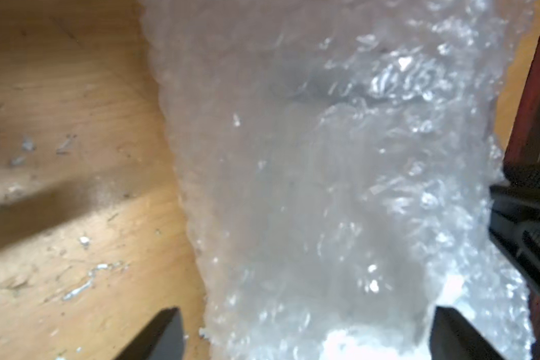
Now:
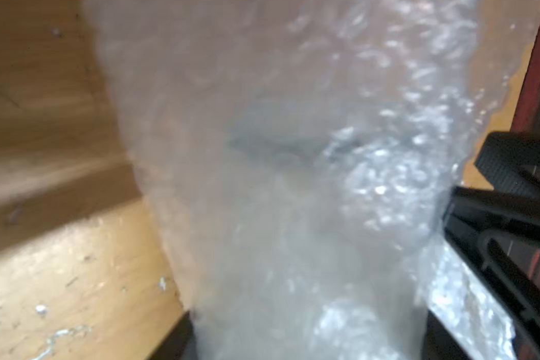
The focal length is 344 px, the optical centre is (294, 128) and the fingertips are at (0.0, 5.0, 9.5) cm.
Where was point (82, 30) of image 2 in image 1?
out of view
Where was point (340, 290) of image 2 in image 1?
[362, 222]
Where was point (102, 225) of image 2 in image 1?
[141, 165]
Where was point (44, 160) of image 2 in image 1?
[94, 94]
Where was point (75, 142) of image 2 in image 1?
[121, 80]
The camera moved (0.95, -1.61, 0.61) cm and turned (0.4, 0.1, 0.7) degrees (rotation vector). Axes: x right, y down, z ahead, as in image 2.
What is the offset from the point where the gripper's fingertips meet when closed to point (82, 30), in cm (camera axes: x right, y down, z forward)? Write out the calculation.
In image 1: out of view, so can't triangulate
Depth ≈ 9.1 cm
Right of the camera = (x - centre x) × depth / focal length = (82 - 294) × 9.1 / 344 = -5.6 cm
Down from the camera = (y - centre y) × depth / focal length = (30 - 128) × 9.1 / 344 = -2.6 cm
Offset = (right, down, depth) - fingertips = (-5.6, -2.6, 9.1) - (0.0, 5.0, 9.5) = (-5.6, -7.6, -0.4) cm
Would the fingertips close on that exact spot? no
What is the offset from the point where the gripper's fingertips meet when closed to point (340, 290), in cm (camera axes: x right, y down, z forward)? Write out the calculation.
In image 1: (362, 222)
Lens distortion: small
Corrected for the turn = (362, 222) rotated by (-0.4, -0.1, -0.7) degrees = (363, 224)
Shift in y = 224 - 290 = -66 px
Pixels from centre = 224 - 128 = 96 px
Depth = (focal length × move down - pixels from centre × move ahead) / shift = (344 × (-1.61) - 96 × 0.61) / (-66) = (-553.84 - 58.56) / (-66) = -612.4 / (-66) = 9.3 cm
Right of the camera ≈ 1.2 cm
Down from the camera ≈ 4.1 cm
Offset = (right, down, depth) - fingertips = (1.2, 4.1, 9.3) - (0.0, 5.0, 9.5) = (1.2, -0.9, -0.2) cm
Would the fingertips close on that exact spot? yes
